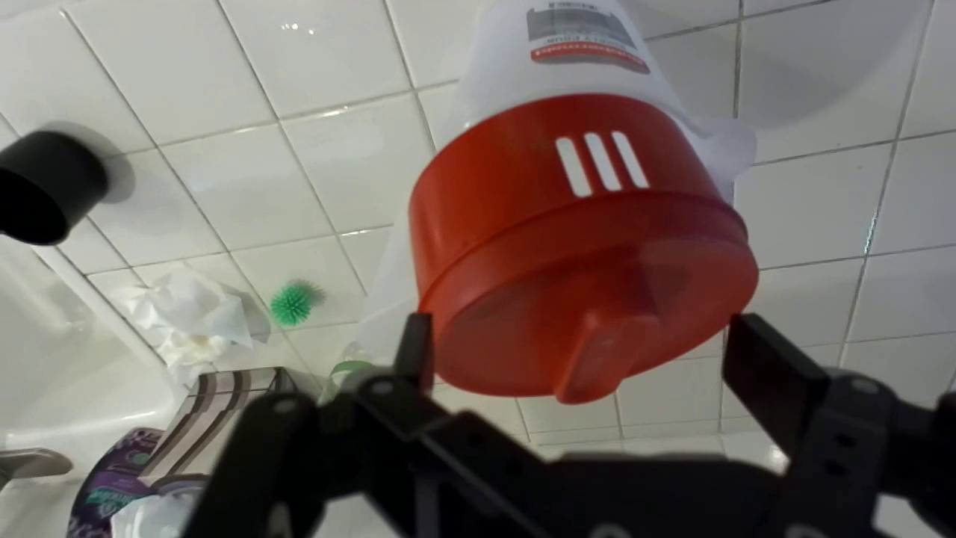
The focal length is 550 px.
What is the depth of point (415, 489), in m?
0.098
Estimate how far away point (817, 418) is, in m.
0.098
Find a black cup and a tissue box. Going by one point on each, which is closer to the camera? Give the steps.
Black cup: at (54, 185), depth ≈ 42.1 cm
Tissue box: at (184, 458), depth ≈ 55.6 cm
Compare the depths: 42.1 < 55.6
Answer: black cup
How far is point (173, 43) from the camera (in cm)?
39.4
